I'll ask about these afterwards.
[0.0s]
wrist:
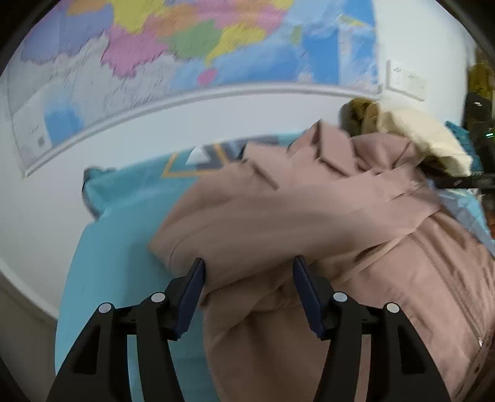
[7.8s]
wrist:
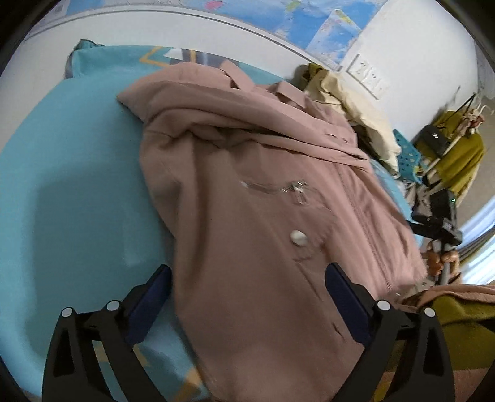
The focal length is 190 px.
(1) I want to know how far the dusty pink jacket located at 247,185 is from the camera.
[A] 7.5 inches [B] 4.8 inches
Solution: A
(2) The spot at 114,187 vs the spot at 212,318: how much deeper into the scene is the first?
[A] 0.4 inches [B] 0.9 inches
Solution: B
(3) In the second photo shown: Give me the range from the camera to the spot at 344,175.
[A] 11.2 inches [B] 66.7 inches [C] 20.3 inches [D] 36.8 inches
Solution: A
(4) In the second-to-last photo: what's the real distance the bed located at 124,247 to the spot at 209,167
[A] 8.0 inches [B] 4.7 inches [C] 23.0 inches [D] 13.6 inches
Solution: A
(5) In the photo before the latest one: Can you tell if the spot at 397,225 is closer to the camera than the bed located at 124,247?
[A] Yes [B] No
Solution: A
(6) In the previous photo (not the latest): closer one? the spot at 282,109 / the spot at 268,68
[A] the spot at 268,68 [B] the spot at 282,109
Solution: A
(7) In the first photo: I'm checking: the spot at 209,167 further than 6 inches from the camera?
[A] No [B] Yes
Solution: B
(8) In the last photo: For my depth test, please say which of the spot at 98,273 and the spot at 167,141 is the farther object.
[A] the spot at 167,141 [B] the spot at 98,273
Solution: A
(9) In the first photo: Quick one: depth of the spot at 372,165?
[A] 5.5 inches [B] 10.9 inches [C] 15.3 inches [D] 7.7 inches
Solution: B
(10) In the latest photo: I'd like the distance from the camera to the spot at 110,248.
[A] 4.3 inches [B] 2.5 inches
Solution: A
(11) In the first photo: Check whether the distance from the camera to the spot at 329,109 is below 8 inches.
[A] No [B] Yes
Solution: A
